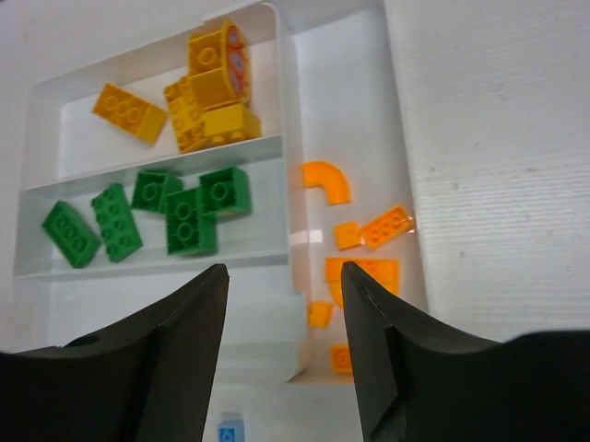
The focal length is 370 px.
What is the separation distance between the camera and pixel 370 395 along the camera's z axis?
3.62 inches

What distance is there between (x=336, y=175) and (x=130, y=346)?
200 millimetres

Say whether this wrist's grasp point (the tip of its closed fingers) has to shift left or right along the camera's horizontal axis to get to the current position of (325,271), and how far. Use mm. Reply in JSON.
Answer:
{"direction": "right", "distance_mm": 24}

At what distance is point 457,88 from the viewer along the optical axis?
0.243 meters

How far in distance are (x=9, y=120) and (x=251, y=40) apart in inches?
12.08

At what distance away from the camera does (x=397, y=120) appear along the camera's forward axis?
0.821 ft

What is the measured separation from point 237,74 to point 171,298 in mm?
214

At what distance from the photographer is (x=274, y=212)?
271 millimetres

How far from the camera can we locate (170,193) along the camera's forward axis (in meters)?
0.275

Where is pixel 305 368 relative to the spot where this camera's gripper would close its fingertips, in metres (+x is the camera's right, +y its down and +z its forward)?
(0.010, 0.070, 0.075)

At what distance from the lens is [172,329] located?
0.083m

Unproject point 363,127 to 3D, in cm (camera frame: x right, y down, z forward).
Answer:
(4.7, -6.8, 25.8)

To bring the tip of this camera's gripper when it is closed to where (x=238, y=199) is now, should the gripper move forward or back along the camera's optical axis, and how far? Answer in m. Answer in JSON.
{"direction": "forward", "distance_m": 0.107}

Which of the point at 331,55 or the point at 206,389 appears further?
the point at 331,55

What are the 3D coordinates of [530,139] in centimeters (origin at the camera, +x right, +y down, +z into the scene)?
(14.5, -5.2, 22.4)

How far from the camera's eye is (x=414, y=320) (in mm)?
85

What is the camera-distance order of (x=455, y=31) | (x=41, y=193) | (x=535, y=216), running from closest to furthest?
(x=535, y=216)
(x=455, y=31)
(x=41, y=193)

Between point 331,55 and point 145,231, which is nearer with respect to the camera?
point 331,55

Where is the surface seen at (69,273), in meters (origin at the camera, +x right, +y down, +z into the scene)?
(-0.190, 0.041, 0.301)

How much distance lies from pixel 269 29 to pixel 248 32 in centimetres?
1.7

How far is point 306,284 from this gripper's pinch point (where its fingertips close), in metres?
0.097

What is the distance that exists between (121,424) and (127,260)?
27.3 cm

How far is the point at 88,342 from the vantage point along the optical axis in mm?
73

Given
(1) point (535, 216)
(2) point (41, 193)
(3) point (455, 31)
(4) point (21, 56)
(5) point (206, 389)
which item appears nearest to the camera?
(5) point (206, 389)

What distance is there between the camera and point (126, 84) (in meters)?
0.341

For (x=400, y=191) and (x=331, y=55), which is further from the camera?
(x=331, y=55)

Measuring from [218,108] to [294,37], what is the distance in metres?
0.085
